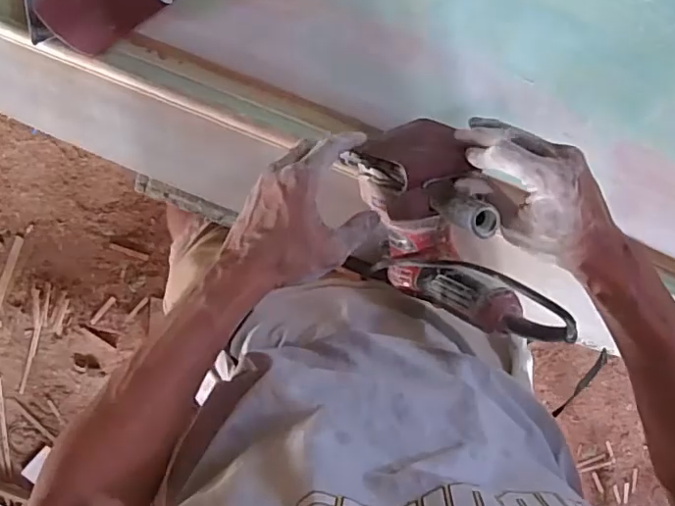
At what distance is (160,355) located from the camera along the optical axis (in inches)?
17.20

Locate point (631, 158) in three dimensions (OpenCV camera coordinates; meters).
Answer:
(0.380, -0.117, 0.710)

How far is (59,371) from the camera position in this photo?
151.5 centimetres

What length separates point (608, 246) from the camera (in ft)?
1.509

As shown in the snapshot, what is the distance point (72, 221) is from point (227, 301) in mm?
1115

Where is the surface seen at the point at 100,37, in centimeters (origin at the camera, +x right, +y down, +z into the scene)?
(-25.7, -22.3, 57.9)

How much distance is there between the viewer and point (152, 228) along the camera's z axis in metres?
1.449

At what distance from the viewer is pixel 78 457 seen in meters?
0.396

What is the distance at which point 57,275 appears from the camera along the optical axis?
1.436 metres

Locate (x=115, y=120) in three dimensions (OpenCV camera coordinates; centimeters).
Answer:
(-25.1, -14.3, 63.3)

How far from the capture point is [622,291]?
17.53 inches

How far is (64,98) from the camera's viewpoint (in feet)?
2.039

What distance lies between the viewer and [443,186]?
0.519 meters
